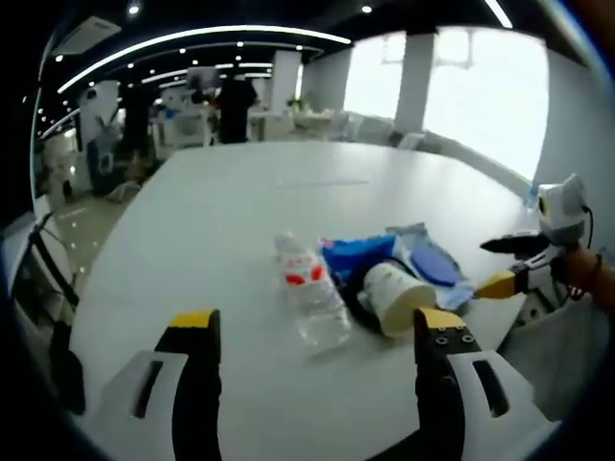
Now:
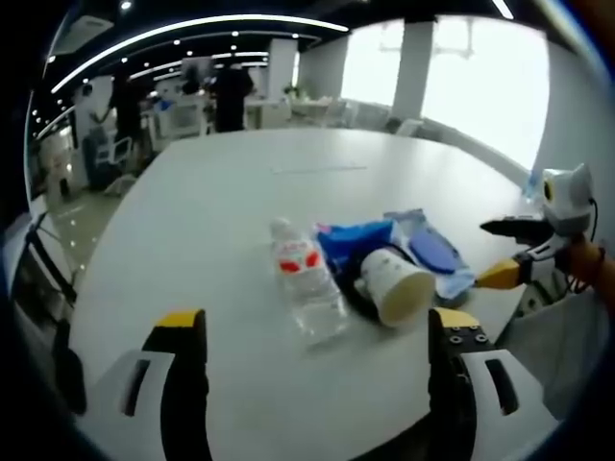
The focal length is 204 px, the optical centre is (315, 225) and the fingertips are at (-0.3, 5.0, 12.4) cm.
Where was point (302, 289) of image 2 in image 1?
[306, 301]
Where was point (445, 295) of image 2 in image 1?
[445, 307]
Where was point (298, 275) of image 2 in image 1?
[303, 287]
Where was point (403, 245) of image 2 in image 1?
[404, 259]
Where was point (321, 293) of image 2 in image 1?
[325, 305]
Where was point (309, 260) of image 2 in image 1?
[314, 273]
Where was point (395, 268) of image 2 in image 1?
[397, 281]
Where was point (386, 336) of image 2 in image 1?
[388, 346]
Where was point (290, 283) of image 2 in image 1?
[295, 295]
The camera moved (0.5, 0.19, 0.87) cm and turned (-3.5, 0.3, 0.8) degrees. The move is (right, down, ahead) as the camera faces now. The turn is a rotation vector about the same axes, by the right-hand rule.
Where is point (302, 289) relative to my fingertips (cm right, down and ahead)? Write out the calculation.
Match in image 1: (306, 301)
Lens distortion: small
Corrected for the turn = (306, 301) rotated by (3.5, -0.3, -0.8) degrees = (306, 287)
Disparity in x = 306 - 302 = 4 px, too small to triangulate
Depth: about 20.7 cm
Right of the camera: about -1.4 cm
Down from the camera: about 6.8 cm
From the fingertips = (right, down, depth) - fingertips = (-1.4, 6.8, 20.7) - (-0.3, 5.0, 12.4) = (-1.1, 1.8, 8.3) cm
Between the fingers? no
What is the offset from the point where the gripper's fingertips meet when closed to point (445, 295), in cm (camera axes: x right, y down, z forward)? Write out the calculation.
Match in image 1: (445, 307)
Lens distortion: too large to triangulate
Depth: about 22.7 cm
Right of the camera: about 17.8 cm
Down from the camera: about 9.7 cm
From the fingertips = (right, down, depth) - fingertips = (17.8, 9.7, 22.7) - (-0.3, 5.0, 12.4) = (18.1, 4.7, 10.3) cm
Between the fingers? no
